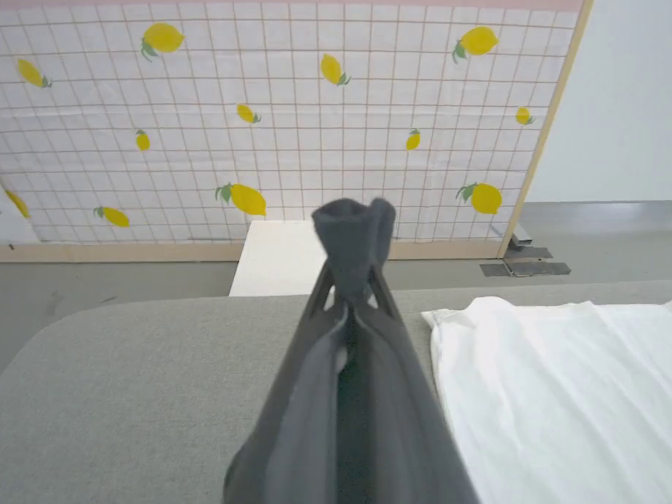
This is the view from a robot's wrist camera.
[request] Which lies at a shorter distance from the camera: the surface at (x=662, y=258) or the lemon-patterned screen at (x=252, y=113)? Format: JSON
[reply] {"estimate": "lemon-patterned screen at (x=252, y=113)"}
[request] whats closer to the camera the surface at (x=553, y=476) or the surface at (x=20, y=305)
Format: JSON
[reply] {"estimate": "surface at (x=553, y=476)"}
[request] Between the lemon-patterned screen at (x=252, y=113) and the surface at (x=32, y=148), how far is it? (Unit: centimetres) Format: JSON
[reply] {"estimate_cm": 51.6}
[request] I'm trying to tell which is farther from the camera, the surface at (x=32, y=148) or the surface at (x=655, y=379). Format: JSON
[reply] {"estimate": "surface at (x=32, y=148)"}
[request] I'm trying to figure out if the surface at (x=241, y=70) or the surface at (x=437, y=145) is closer to the camera. Which? Format: JSON
[reply] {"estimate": "surface at (x=241, y=70)"}
